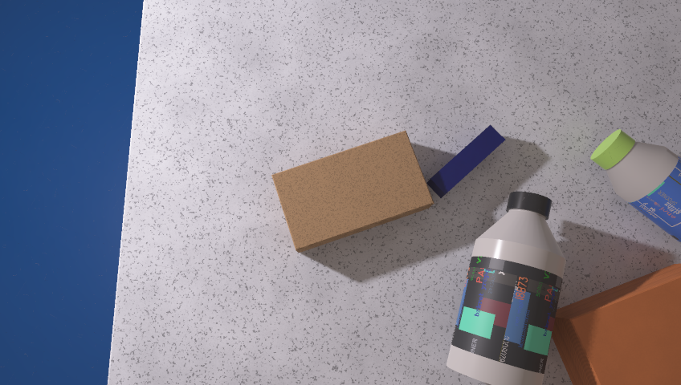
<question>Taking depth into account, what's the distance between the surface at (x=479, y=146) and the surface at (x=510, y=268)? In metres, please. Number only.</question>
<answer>0.106</answer>
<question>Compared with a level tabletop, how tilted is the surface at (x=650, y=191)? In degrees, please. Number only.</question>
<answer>49</answer>
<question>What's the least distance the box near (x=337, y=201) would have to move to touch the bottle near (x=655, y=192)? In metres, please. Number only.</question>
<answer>0.131</answer>
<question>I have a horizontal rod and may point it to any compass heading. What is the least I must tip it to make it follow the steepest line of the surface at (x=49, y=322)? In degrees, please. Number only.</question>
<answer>0</answer>
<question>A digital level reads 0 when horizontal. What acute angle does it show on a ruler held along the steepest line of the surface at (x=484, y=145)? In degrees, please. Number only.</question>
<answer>0</answer>
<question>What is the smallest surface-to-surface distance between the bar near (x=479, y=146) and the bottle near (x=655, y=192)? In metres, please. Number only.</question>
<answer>0.068</answer>
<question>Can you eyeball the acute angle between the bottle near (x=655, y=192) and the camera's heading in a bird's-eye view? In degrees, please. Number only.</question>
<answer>46</answer>
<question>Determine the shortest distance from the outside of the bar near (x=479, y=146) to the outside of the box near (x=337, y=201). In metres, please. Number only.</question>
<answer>0.006</answer>
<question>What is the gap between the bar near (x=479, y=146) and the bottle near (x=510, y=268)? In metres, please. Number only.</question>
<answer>0.033</answer>
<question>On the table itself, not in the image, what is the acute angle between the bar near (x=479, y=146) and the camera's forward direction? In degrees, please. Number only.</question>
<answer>51</answer>
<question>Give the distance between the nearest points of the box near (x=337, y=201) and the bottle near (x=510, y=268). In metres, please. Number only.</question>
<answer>0.040</answer>
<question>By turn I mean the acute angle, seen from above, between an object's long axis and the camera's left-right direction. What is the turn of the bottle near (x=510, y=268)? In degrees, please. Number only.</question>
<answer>74</answer>
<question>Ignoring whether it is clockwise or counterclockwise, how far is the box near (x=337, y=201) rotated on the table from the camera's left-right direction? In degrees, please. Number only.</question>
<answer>19</answer>
